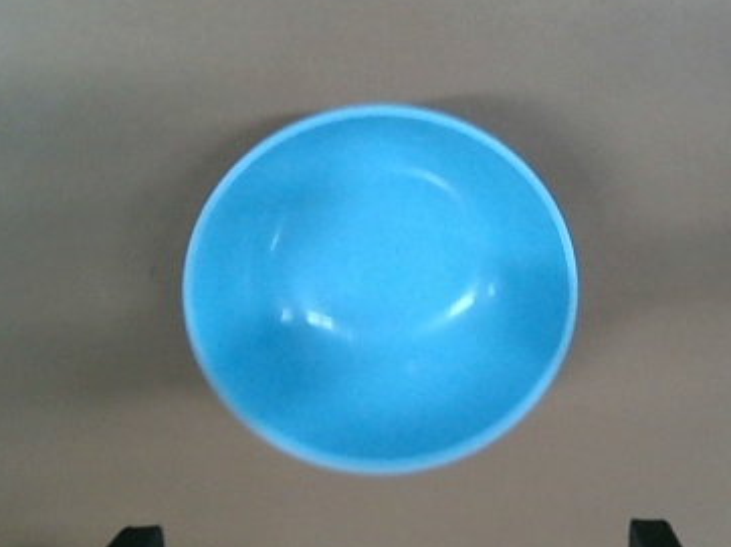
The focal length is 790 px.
- Not the length, the width: how wide is the blue bowl?
- 5.3 inches
